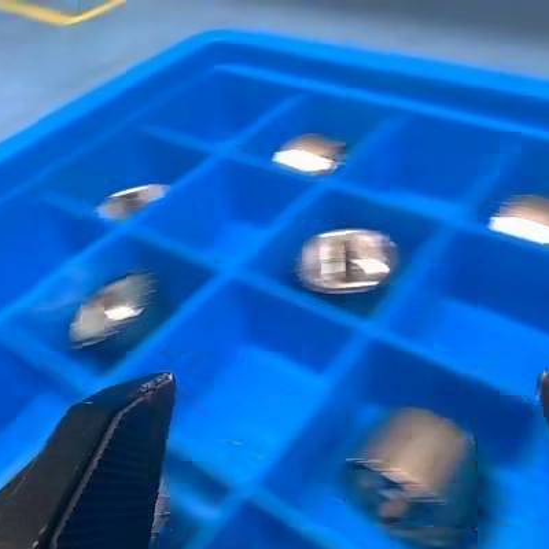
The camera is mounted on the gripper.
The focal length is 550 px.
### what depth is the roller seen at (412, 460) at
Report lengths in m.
roughly 0.139 m

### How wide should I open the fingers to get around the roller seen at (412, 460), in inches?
roughly 1.4 in

